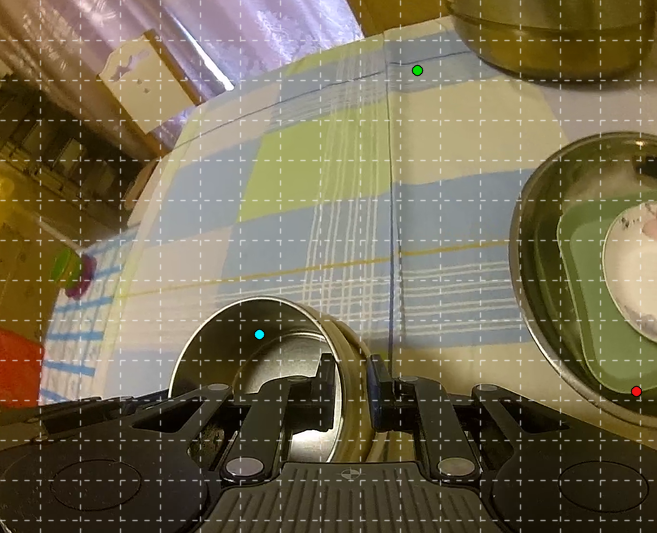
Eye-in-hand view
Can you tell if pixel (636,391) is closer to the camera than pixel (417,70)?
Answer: yep
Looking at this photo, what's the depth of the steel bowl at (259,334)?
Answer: Close to 20.2 centimetres.
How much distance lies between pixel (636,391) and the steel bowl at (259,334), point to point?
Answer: approx 22.8 centimetres
